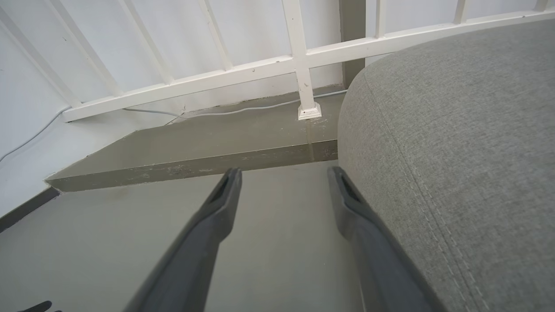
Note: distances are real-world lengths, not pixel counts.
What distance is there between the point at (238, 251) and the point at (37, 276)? About 592mm.
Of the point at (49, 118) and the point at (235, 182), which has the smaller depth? The point at (235, 182).
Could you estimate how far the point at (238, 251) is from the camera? About 478mm.
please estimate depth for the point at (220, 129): About 744mm.
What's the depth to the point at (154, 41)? About 779mm.
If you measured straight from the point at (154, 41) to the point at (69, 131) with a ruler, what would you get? About 458mm.
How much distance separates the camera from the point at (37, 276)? About 549mm.
